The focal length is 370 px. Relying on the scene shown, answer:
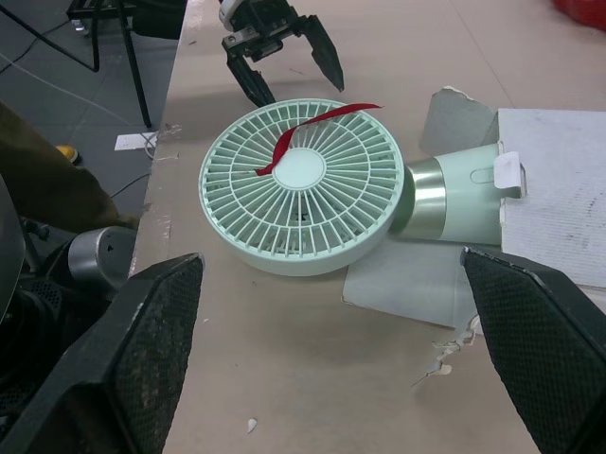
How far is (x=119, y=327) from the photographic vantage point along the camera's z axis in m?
0.06

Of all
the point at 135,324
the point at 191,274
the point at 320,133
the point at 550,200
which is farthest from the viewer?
the point at 320,133

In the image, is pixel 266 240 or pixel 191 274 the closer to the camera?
pixel 191 274

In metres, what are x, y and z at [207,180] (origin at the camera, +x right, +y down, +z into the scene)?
(-0.065, -0.032, 0.253)

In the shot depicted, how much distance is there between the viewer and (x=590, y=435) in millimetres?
61

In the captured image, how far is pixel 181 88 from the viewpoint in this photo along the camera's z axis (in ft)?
1.30

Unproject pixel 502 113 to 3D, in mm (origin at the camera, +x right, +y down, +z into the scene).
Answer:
(137, -78, 253)

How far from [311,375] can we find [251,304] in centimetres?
6.2

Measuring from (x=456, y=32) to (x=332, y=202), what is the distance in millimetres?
343

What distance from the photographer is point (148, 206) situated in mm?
310

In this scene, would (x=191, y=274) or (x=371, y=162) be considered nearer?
(x=191, y=274)

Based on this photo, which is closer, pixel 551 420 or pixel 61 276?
pixel 551 420

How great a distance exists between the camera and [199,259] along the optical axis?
3.80 inches

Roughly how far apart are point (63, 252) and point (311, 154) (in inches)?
13.61

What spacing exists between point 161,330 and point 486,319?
7.4 cm

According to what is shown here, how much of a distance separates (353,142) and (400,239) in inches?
3.30

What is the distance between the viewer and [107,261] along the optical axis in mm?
421

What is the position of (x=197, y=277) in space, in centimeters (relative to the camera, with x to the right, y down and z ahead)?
(-2.6, 1.3, 9.3)

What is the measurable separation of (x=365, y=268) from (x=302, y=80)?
22.5cm

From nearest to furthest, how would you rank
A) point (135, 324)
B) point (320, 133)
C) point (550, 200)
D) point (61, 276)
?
point (135, 324) → point (550, 200) → point (320, 133) → point (61, 276)

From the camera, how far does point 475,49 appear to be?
41.8 centimetres

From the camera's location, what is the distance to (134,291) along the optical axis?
0.232ft

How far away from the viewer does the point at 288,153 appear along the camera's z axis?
25.3 centimetres
